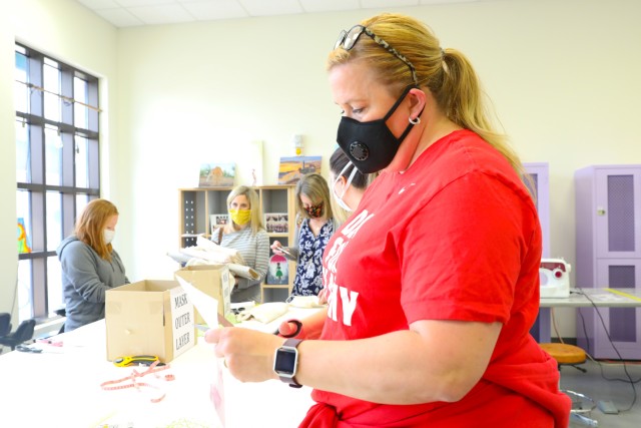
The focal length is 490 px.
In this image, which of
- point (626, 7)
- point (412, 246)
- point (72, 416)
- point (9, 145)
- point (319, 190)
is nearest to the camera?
point (412, 246)

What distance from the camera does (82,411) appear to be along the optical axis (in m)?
1.29

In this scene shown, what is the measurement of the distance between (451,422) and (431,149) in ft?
1.42

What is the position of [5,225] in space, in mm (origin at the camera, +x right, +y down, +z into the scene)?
(-2466, 86, 3824)

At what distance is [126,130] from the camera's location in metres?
5.43

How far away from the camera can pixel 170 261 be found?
5371mm

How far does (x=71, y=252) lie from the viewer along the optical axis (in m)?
2.98

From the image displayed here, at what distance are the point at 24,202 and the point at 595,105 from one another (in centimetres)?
537

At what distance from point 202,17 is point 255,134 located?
1.37 meters

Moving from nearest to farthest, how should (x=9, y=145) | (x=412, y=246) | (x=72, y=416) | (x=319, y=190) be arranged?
(x=412, y=246) < (x=72, y=416) < (x=319, y=190) < (x=9, y=145)

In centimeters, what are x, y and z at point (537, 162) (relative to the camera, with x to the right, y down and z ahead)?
(198, -47, 445)

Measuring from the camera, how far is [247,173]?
516cm

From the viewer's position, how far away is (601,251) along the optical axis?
14.1 ft

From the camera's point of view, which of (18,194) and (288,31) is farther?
(288,31)

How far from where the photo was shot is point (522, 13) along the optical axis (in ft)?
15.8

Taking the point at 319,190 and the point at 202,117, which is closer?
the point at 319,190

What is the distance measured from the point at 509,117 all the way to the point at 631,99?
112 centimetres

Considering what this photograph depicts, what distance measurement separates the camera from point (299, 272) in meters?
3.16

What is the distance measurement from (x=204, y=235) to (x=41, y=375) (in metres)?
3.41

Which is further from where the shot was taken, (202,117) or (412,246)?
(202,117)

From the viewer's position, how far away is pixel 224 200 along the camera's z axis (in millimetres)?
5234

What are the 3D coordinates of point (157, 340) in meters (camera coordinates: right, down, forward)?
(-0.56, 0.43, 1.67)

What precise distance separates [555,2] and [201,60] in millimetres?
3647
